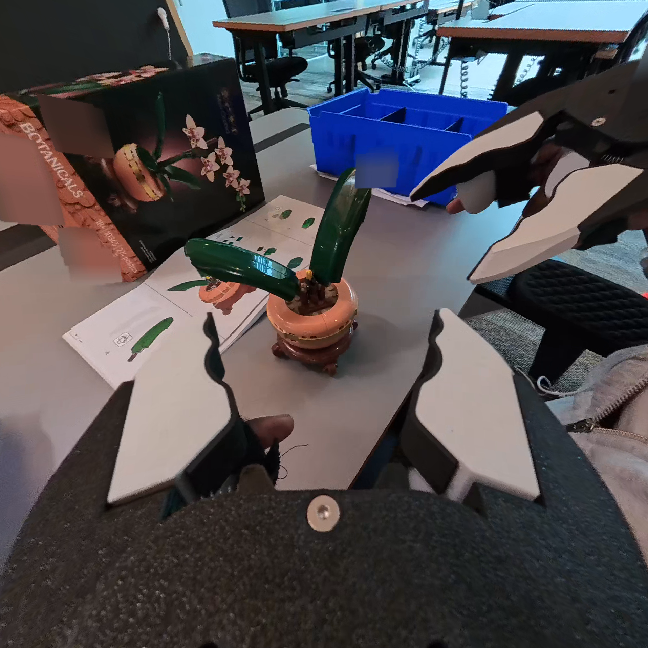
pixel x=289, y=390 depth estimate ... 26.5 cm
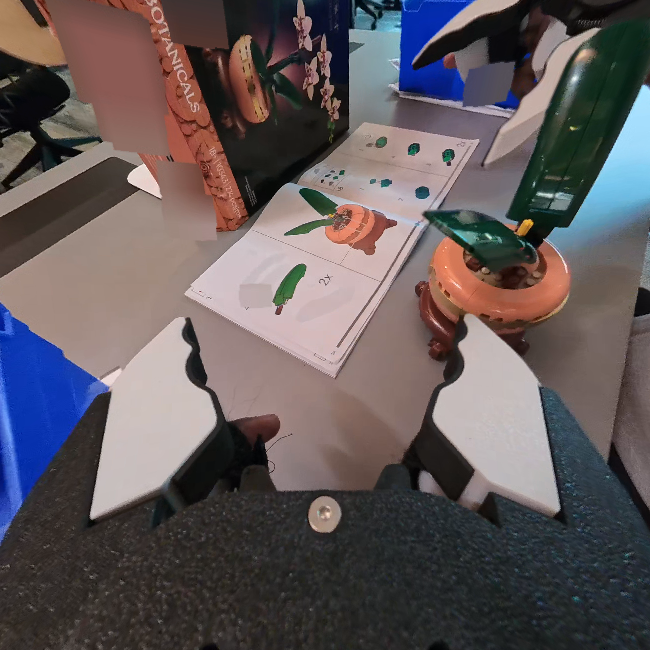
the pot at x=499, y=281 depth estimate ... 16.7 cm
